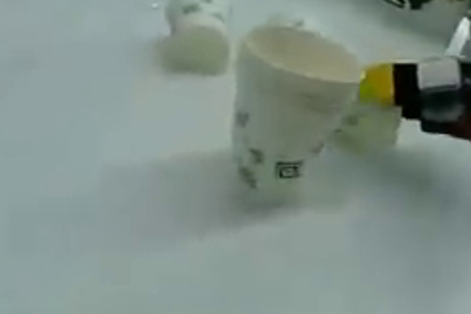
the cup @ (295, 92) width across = 6.2 cm.
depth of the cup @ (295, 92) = 20.5 cm.
